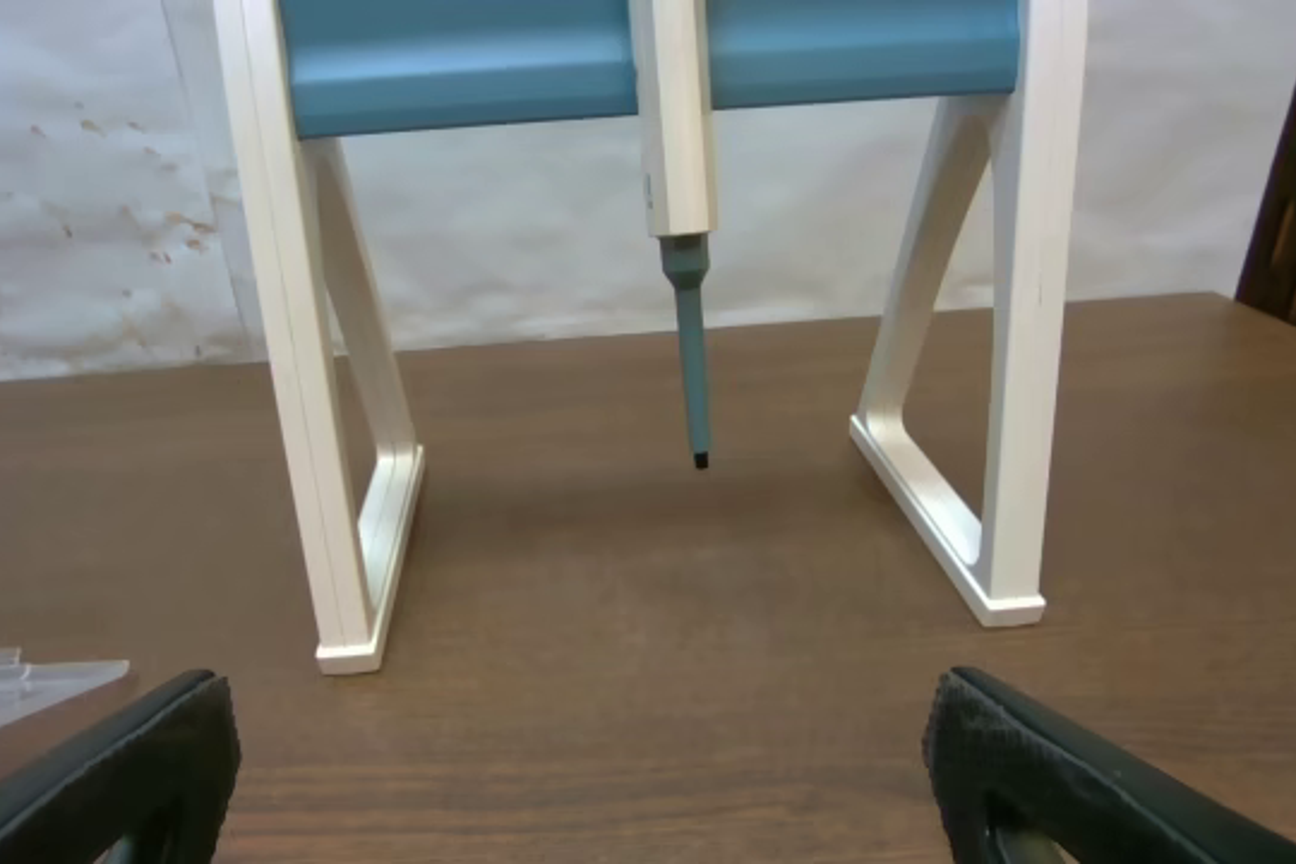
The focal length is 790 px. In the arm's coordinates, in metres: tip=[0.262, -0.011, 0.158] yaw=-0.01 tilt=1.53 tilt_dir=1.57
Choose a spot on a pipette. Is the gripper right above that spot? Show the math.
Pipette: at (682, 145)
Where the gripper would land: below the image
Error right in the image ≈ 0.031 m
Error up in the image ≈ 0.201 m
Image right, in the arm's axes = (cos(yaw), sin(yaw)) = (cos(-0.01), sin(-0.01)) = (1.000, -0.010)
Image up, in the arm's axes = (-sin(yaw), cos(yaw)) = (0.010, 1.000)
Move = error right × image right + error up × image up = 0.031 × (1.000, -0.010) + 0.201 × (0.010, 1.000) = (0.033, 0.201) m
New position = tip + move = (0.262, -0.011) + (0.033, 0.201) = (0.295, 0.190) m
Distance to move = √(0.033² + 0.201²) = 0.204 m
Lined up (within 0.02 m)? 0.204 ≥ 0.02, so no
